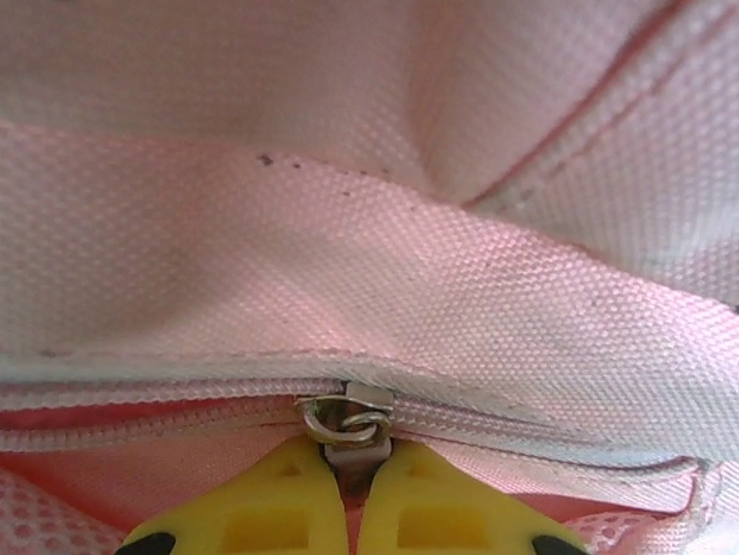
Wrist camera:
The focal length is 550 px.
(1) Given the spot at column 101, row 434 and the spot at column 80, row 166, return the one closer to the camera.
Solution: the spot at column 80, row 166
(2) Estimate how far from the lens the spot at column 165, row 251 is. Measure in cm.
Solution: 6.7 centimetres
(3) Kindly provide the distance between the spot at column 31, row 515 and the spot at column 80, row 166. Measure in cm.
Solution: 7.6 centimetres
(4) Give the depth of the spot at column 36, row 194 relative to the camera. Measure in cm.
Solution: 5.9 centimetres
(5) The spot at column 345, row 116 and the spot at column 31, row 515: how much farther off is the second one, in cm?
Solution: 3.1 centimetres
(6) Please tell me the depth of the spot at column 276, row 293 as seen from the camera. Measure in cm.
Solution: 7.6 centimetres
